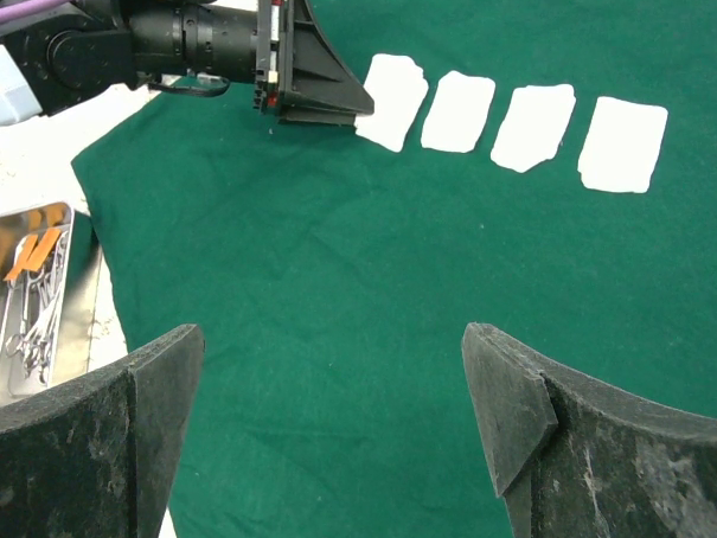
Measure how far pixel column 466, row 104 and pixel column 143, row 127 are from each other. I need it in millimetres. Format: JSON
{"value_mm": 362}
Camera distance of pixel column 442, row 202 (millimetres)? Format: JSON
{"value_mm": 387}
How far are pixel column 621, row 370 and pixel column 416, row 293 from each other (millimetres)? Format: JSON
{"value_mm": 153}
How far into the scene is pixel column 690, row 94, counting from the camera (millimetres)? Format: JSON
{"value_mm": 343}
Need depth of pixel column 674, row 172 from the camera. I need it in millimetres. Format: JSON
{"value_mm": 333}
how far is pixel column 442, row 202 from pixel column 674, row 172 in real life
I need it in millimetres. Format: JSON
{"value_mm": 166}
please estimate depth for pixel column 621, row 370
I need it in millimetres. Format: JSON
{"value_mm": 312}
